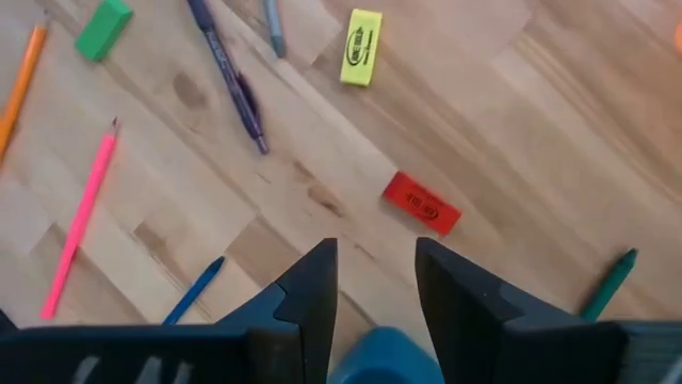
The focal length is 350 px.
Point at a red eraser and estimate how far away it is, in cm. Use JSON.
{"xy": [423, 203], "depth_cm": 22.8}
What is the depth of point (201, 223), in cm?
25.8
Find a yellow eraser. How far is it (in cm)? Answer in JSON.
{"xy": [361, 46], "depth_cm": 22.8}
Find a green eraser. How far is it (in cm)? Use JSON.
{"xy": [102, 29], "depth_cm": 25.9}
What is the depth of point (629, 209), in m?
0.212
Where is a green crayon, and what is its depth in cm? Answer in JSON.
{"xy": [610, 282], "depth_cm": 21.4}
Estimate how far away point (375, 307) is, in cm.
24.0
